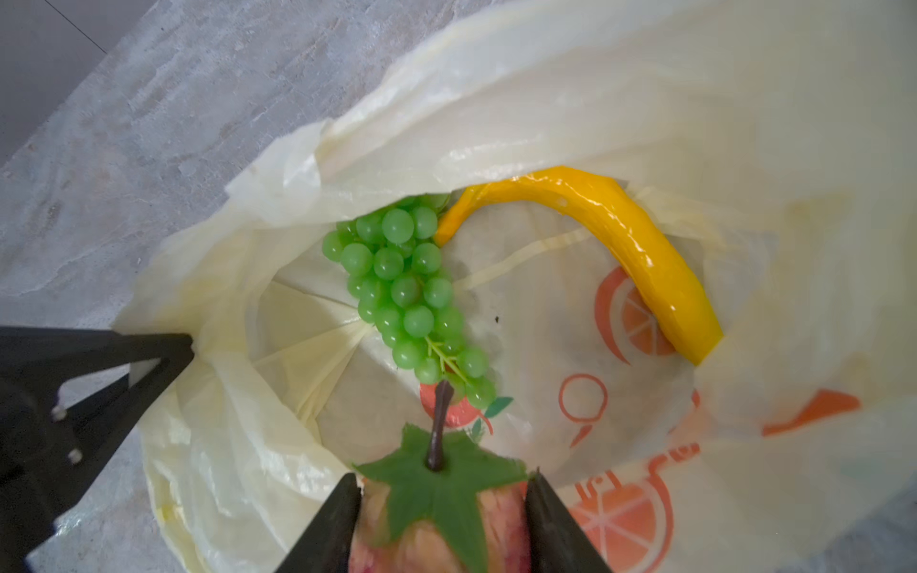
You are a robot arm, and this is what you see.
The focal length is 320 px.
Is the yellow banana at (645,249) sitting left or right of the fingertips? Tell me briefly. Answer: Pretty sure it's right.
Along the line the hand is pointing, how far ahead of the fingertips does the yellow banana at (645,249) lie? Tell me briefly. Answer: Looks like 11.8 cm.
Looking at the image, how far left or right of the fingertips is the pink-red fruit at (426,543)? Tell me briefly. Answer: 0.2 cm left, roughly.
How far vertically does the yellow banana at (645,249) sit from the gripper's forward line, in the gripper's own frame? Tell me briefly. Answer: About 3.2 cm up.
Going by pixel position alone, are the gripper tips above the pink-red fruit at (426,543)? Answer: Yes.
